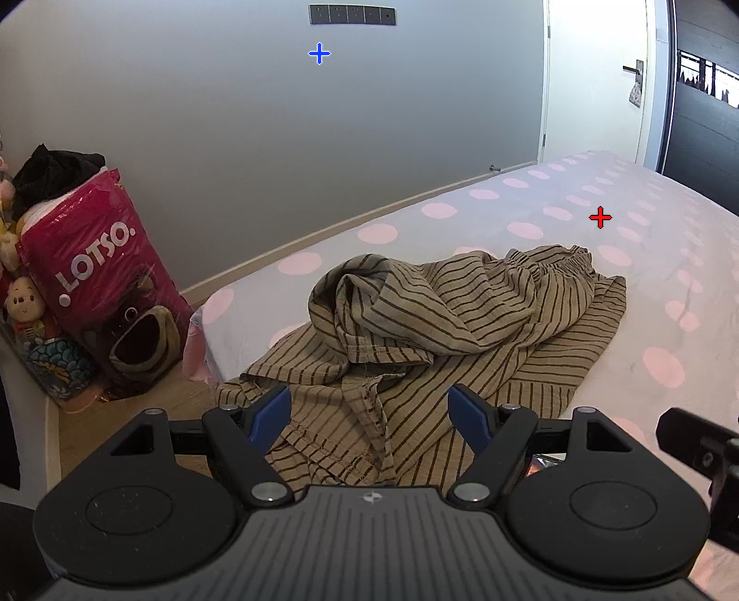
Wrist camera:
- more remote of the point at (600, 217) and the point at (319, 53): the point at (319, 53)
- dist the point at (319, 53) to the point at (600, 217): 115.5 cm
